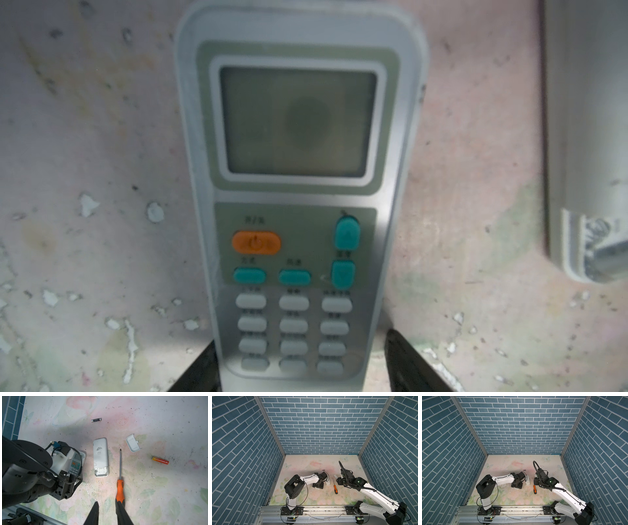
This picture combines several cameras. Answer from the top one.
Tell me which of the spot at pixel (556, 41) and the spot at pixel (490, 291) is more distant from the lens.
It's the spot at pixel (490, 291).
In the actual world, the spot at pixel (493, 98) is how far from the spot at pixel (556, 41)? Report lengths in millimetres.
Best guess: 15 millimetres.
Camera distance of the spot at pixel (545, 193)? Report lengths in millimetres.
I'd say 72 millimetres.
